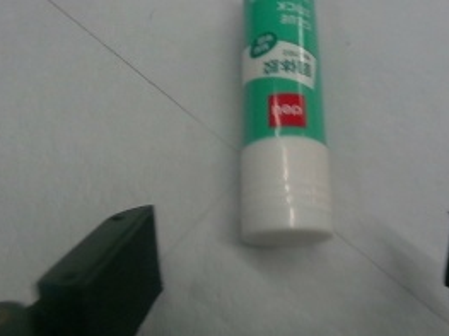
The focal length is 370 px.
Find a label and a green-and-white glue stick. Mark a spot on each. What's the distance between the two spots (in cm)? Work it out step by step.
Label: at (280, 63), depth ≈ 10.7 cm
Green-and-white glue stick: at (285, 179), depth ≈ 9.7 cm
Offset across the image ≈ 3.4 cm
Depth offset = 10.7 - 9.7 = 1.0 cm
Total distance = sqrt(offset across the image^2 + depth offset^2) = sqrt(3.4^2 + 1.0^2) = 3.5 cm
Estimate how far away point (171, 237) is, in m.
0.12
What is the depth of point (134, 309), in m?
0.08
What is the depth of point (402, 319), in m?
0.11
